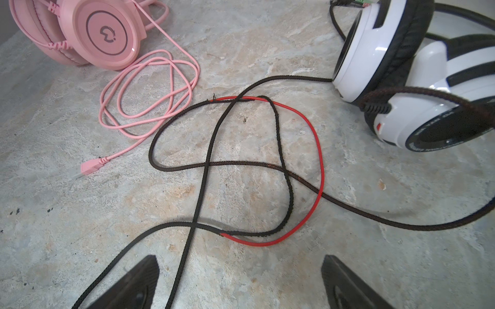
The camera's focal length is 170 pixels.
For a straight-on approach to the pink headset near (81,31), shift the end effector 9 inches left and 6 inches up.
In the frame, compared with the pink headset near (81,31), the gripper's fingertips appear lower.
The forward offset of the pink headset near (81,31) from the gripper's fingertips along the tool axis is 10 inches.
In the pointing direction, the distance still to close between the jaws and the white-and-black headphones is 3 inches.
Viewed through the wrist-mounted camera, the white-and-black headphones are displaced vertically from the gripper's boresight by 2 inches up.
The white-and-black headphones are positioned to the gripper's right.
